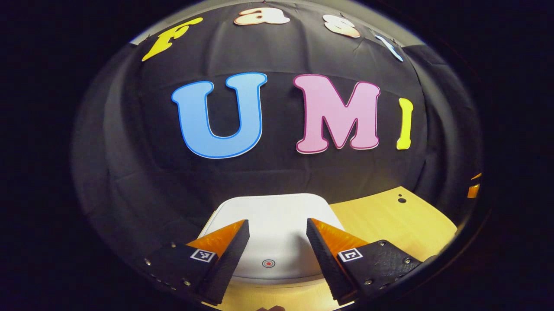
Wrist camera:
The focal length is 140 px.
Looking through the camera, the spot at (176, 206) is about 523 mm away.
The distance from the camera to the spot at (207, 129) comes out to 404 mm.
Seen from the camera, the spot at (336, 222) lies at a depth of 184 mm.
